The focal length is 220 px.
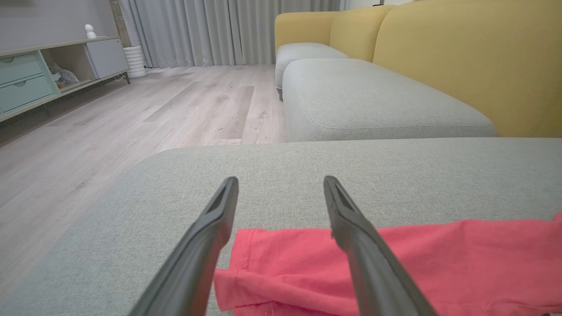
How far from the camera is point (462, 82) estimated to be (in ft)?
2.406

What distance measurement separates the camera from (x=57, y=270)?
0.206m

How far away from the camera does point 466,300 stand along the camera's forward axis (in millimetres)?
154

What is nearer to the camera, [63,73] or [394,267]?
[394,267]

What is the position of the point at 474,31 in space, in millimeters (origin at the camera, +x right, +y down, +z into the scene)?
(649, -458, 679)

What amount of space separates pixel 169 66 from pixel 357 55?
293.6cm

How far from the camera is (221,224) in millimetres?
78

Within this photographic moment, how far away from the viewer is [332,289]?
16.8cm

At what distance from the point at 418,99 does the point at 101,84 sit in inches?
124.91

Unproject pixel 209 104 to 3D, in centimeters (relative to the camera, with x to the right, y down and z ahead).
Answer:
(-58.4, -51.5, 174.9)

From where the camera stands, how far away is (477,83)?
0.674 metres

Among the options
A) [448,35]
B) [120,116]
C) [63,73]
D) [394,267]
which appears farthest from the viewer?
[63,73]

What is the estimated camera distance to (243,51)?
3265 millimetres

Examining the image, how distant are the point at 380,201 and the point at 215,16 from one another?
366.5 centimetres

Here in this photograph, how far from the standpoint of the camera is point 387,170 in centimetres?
30.7

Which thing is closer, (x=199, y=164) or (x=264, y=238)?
(x=264, y=238)

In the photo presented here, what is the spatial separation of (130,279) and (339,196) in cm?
21.1

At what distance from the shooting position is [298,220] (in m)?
0.236

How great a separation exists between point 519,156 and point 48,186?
1.530 m

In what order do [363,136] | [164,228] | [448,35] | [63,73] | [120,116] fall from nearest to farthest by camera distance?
[164,228], [363,136], [448,35], [120,116], [63,73]

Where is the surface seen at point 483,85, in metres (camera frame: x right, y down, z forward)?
(0.648, -0.263, 0.654)

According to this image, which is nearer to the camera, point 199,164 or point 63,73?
point 199,164

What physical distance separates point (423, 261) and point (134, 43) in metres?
3.874
